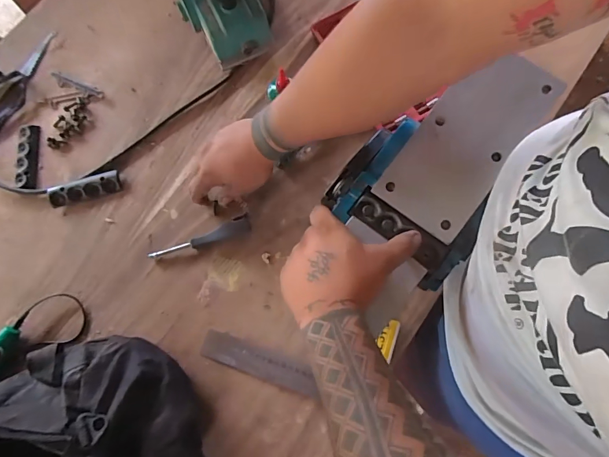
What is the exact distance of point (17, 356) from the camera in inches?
21.03

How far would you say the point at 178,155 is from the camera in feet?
1.991

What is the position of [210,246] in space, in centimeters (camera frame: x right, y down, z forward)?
(-13.8, 2.6, 57.2)

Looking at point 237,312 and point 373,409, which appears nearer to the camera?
point 373,409

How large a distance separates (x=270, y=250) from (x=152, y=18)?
1.516 ft

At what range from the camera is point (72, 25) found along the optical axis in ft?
2.153

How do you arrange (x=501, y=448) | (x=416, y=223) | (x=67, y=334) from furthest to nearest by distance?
(x=67, y=334), (x=501, y=448), (x=416, y=223)

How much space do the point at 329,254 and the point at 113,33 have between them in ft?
1.921

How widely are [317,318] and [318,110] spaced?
20.5 centimetres

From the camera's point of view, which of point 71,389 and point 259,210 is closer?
point 71,389

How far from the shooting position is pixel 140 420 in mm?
467

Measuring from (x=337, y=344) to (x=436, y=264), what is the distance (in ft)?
0.505

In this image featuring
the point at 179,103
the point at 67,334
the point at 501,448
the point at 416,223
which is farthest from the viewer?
the point at 179,103

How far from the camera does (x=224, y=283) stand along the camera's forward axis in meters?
0.559

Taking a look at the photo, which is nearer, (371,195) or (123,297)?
(371,195)

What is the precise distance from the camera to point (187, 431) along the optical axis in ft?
1.602

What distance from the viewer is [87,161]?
2.004 ft

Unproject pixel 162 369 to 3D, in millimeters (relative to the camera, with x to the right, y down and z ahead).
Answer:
(-186, 184, 506)

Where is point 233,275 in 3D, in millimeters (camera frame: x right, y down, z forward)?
(-103, 68, 563)

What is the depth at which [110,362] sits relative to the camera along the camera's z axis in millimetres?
489

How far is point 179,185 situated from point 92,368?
0.274 metres

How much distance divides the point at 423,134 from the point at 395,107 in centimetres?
6.8

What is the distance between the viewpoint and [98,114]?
628mm
